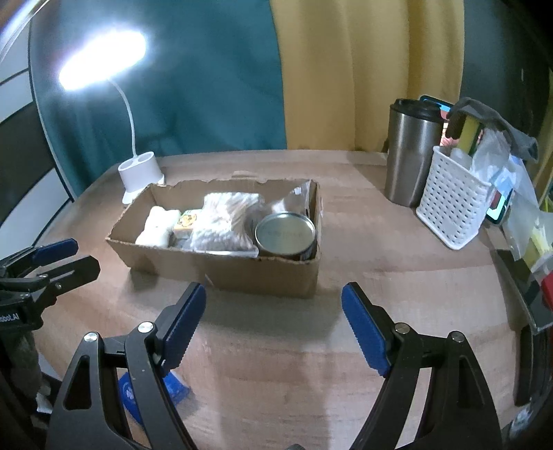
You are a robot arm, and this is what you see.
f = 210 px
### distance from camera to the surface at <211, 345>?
179 mm, roughly.

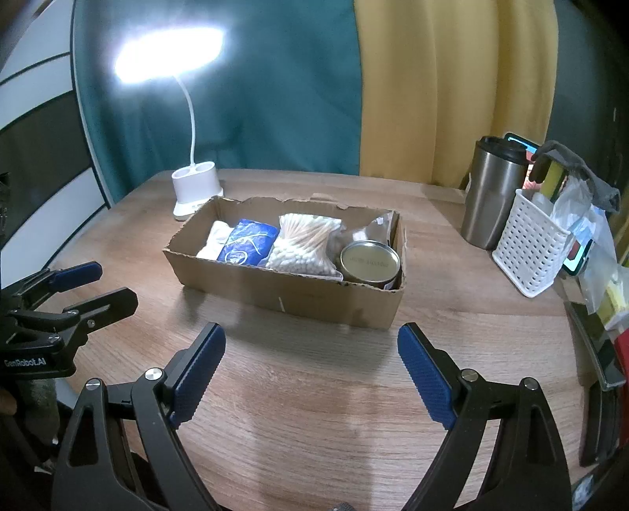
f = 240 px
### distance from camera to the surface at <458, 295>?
252 mm, roughly.

